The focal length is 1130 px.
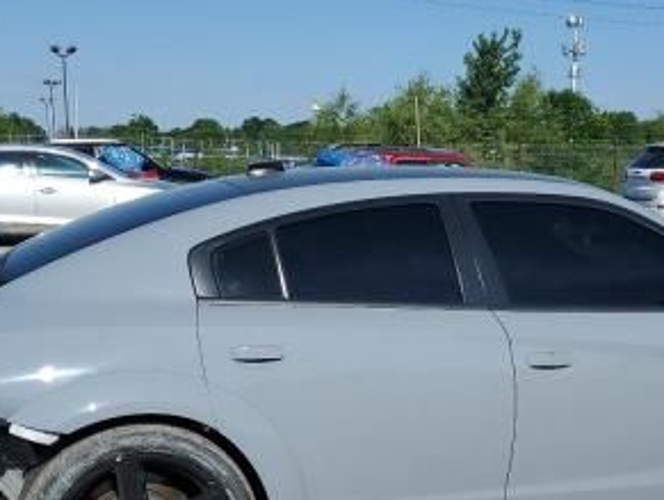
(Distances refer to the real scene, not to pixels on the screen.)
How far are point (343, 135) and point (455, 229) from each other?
142ft

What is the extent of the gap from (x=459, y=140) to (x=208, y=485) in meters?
42.1

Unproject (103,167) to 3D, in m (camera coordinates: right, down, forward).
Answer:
(-3.59, -1.27, 18.33)

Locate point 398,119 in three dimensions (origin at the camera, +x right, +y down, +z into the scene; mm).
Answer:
(2648, -5106, 45473)

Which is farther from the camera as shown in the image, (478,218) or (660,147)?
(660,147)

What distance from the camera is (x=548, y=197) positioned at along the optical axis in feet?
13.3

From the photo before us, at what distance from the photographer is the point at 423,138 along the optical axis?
4380 cm

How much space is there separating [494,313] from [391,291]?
36cm

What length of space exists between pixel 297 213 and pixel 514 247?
2.54 feet

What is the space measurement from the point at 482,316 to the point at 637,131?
62.1 m

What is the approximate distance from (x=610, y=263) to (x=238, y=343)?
4.62 ft

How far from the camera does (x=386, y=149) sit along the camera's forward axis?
84.8 feet

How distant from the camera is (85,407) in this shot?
3.42 metres

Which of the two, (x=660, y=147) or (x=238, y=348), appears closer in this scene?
(x=238, y=348)

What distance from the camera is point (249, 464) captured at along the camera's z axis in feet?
11.8

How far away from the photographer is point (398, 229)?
3.91 meters

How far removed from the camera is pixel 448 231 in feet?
12.9

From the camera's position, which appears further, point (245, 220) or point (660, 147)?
point (660, 147)

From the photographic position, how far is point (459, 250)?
391 cm

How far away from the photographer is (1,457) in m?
3.49

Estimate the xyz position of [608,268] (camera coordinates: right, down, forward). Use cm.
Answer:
(100, 7, 405)
